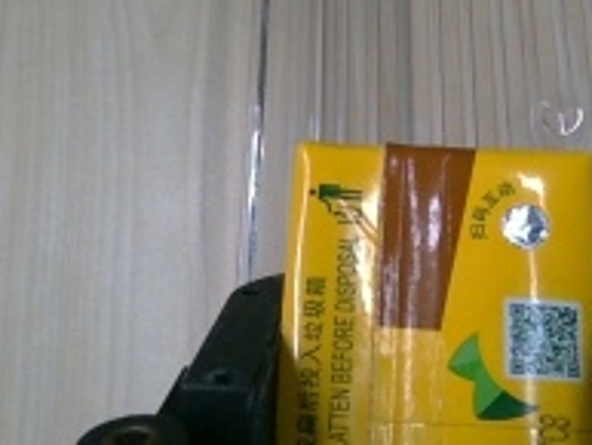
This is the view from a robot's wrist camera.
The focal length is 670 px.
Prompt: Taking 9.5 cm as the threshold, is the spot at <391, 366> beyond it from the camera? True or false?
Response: false

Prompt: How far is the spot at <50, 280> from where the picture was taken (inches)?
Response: Depth: 8.5 in.

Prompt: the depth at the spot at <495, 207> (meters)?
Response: Somewhere near 0.074 m.

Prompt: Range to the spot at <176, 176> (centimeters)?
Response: Roughly 22.1 cm from the viewpoint.

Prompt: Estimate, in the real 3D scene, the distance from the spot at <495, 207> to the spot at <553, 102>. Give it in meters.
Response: 0.151 m

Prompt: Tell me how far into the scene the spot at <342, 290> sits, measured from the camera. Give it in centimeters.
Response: About 7.2 cm.

